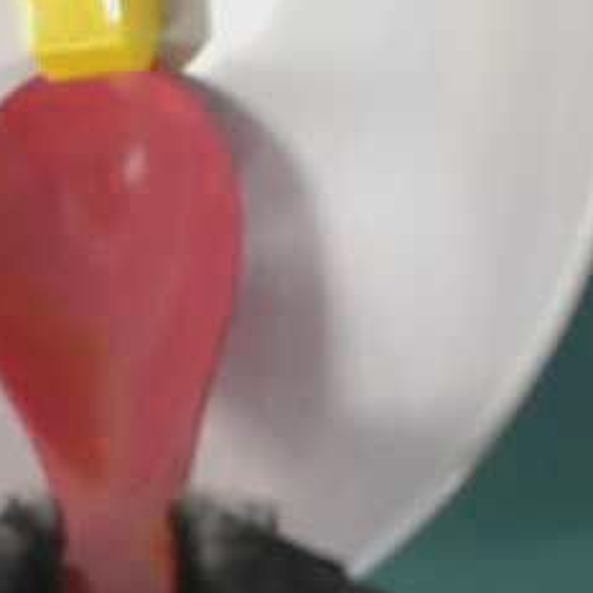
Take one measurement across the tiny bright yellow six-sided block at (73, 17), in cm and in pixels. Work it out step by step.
Real span ≈ 1.7 cm
Edge pixels: (26, 24), (160, 6)
Apparent span = √((160 - 26)² + (24 - 6)²) = 135 px
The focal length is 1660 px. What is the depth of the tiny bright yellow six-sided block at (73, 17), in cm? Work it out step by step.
Distance from the camera = focal length × real span / apparent span = 1660 × 1.7 / 135 = 20.9 cm
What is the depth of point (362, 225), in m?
0.210
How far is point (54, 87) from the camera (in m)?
0.215
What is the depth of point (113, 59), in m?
0.213
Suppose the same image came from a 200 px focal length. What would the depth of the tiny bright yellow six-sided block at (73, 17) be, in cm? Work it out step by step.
Distance from the camera = focal length × real span / apparent span = 200 × 1.7 / 135 = 2.5 cm
